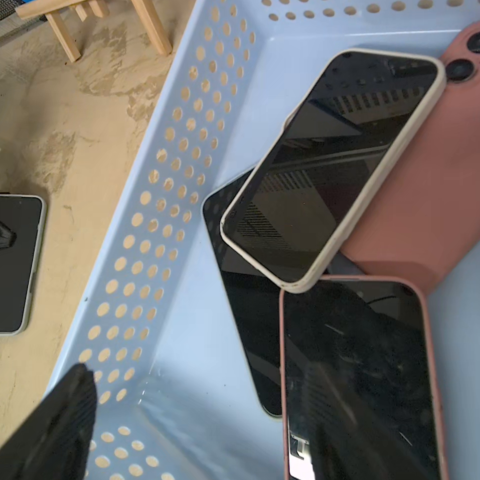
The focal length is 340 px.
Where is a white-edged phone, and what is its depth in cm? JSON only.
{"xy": [0, 278], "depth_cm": 41.1}
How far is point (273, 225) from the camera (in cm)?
22.2
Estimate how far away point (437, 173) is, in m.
0.19
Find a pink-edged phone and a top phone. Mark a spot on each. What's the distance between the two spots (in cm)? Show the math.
Pink-edged phone: at (355, 326), depth: about 18.7 cm
Top phone: at (302, 200), depth: about 21.7 cm
Gap across the image: about 6.8 cm
Depth gap = 21.7 - 18.7 = 3.0 cm
Total distance = sqrt(gap across the image^2 + depth gap^2) = sqrt(6.8^2 + 3.0^2) = 7.4 cm
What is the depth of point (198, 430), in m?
0.23
